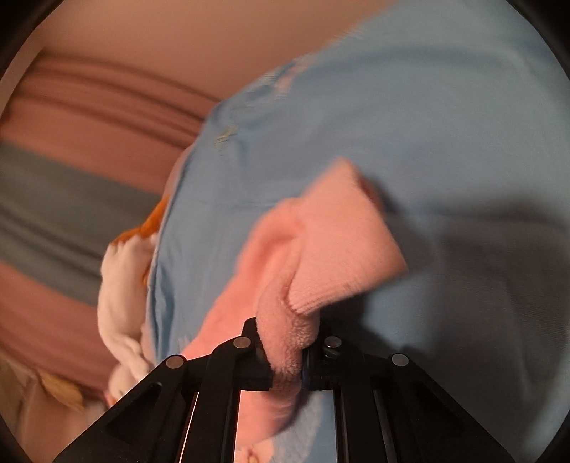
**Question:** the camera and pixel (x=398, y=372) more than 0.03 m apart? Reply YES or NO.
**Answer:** YES

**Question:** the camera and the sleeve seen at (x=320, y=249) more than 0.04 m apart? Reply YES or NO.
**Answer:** YES

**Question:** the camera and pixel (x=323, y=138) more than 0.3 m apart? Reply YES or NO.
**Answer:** NO

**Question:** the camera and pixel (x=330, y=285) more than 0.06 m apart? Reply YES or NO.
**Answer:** YES

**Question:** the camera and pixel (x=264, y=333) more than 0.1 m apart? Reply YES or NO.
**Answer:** NO

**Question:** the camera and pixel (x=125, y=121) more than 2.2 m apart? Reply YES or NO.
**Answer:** NO

